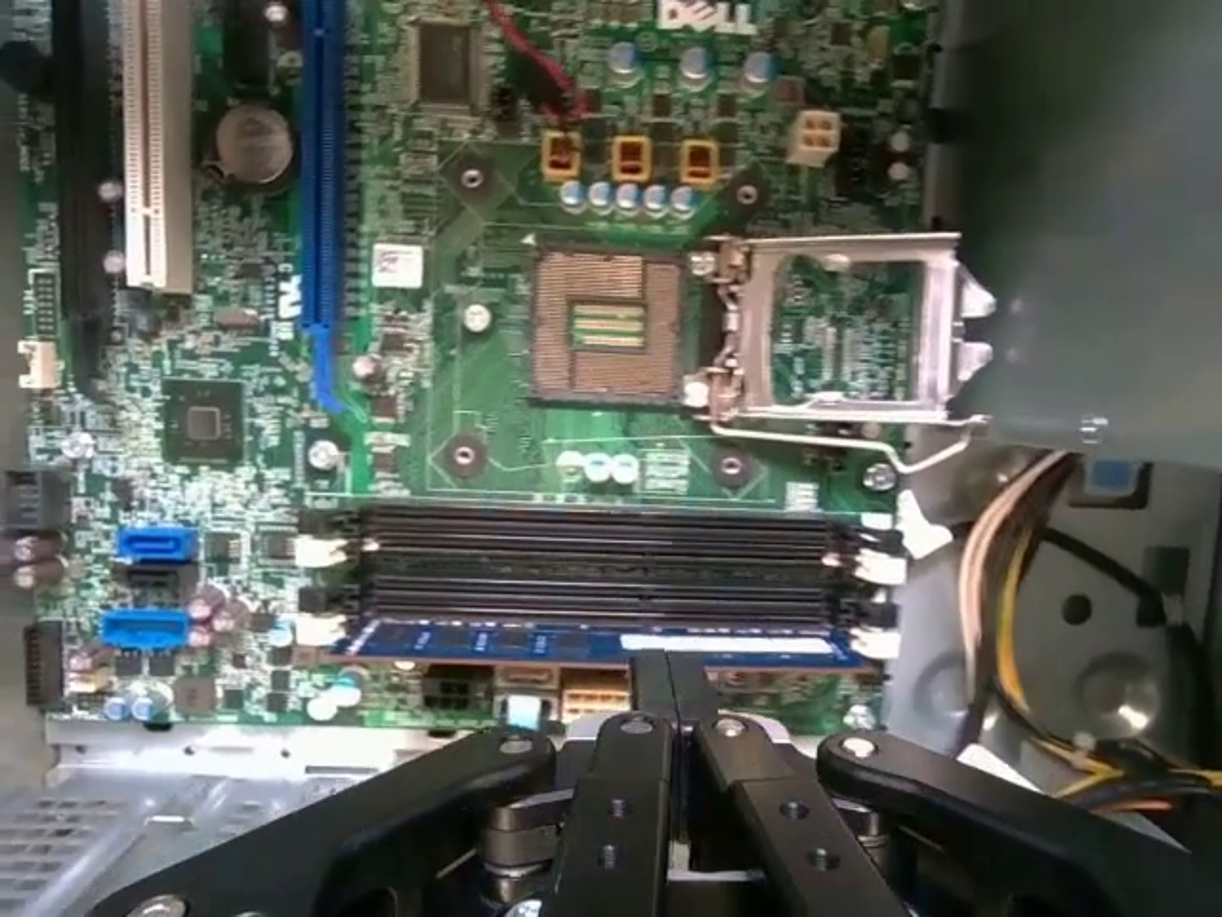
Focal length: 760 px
What's the length of the vector from the ram at (x=602, y=644) to the green motherboard at (x=459, y=411)? Answer in meters.
=> The distance separating the ram and the green motherboard is roughly 0.075 m.
need width of the open CPU socket
Answer in meters.
=> To fit around the open CPU socket, the fingers should spread 0.040 m.
I want to know how far the ram is from the camera. Answer in meters.
=> The photo places the ram at a depth of 0.197 m.
